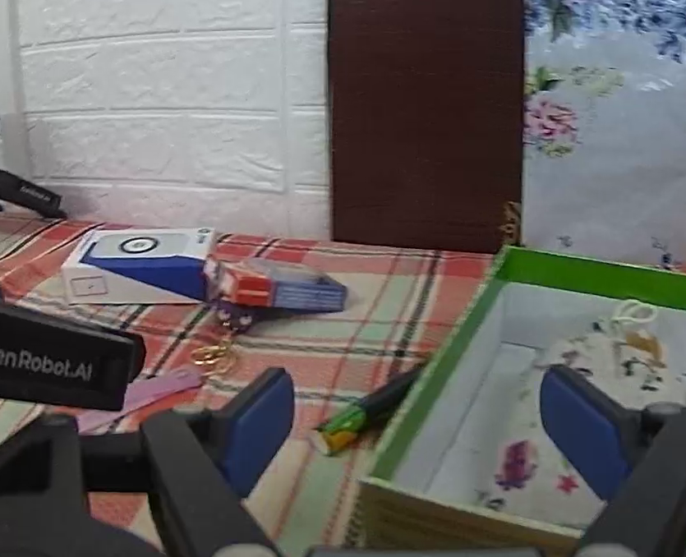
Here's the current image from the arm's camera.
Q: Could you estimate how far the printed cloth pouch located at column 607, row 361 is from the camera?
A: Roughly 26.0 centimetres.
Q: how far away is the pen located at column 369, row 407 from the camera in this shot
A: Maybe 30.6 centimetres.
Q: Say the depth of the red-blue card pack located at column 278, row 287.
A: It's about 39.6 centimetres away.
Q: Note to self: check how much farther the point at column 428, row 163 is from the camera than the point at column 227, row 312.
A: Approximately 10.6 centimetres.
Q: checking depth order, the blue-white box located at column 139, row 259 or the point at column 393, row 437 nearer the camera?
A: I'd say the point at column 393, row 437.
